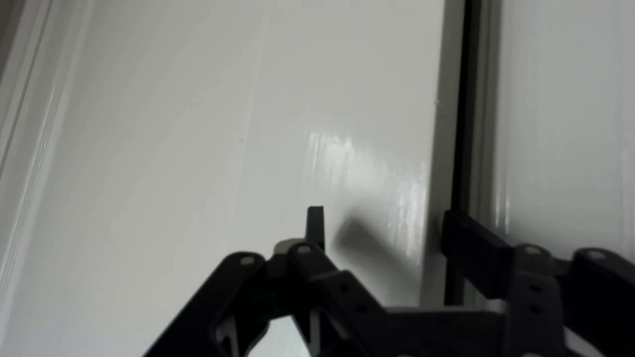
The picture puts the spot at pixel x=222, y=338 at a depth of 8.8 cm.
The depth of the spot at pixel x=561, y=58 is 16.7 cm.
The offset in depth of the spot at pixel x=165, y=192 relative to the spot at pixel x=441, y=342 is 24.7 cm.
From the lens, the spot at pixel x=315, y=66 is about 23.2 cm away.
